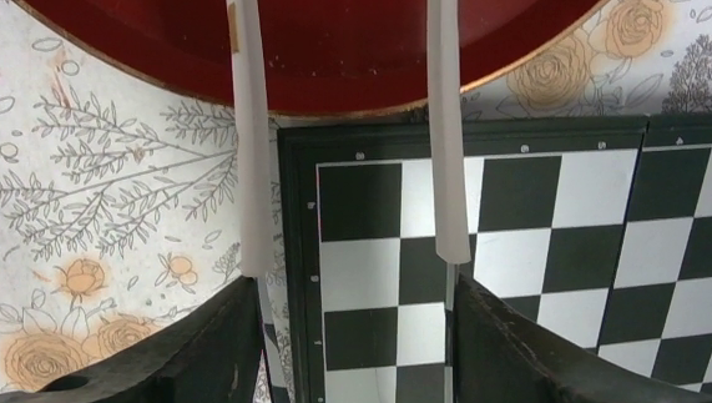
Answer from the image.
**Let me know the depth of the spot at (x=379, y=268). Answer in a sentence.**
The spot at (x=379, y=268) is at a depth of 10 in.

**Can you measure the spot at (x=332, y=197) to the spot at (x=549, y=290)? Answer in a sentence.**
Measured in 3D, the distance from the spot at (x=332, y=197) to the spot at (x=549, y=290) is 5 in.

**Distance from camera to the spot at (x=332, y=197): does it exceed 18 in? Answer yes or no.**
no

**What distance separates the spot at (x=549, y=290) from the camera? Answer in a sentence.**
From the lens, the spot at (x=549, y=290) is about 10 in away.

